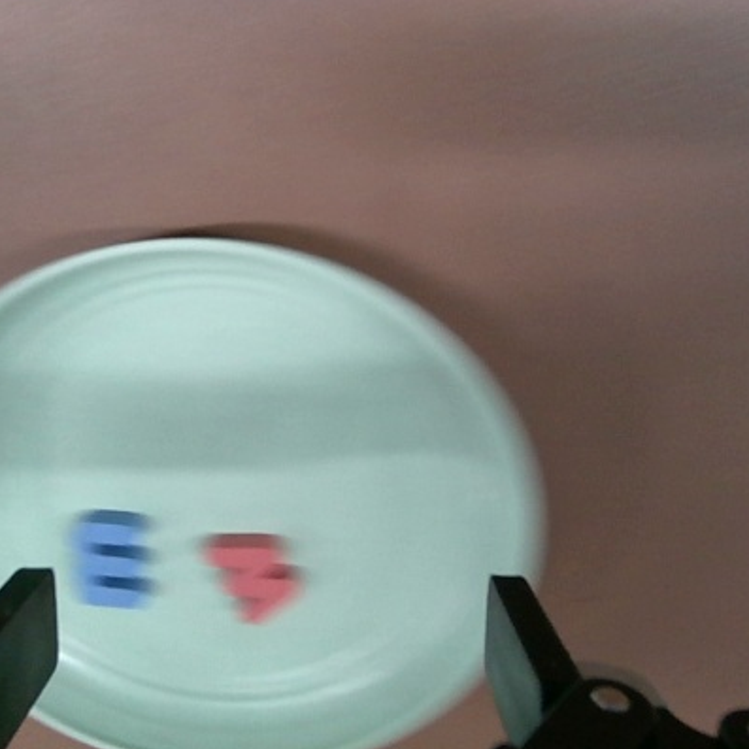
gripper advance to level with the green plate near x=49, y=365: 72 millimetres.
wrist-cam fingertip alignment to the green plate near x=49, y=365: 75 millimetres to the left and 46 millimetres up.
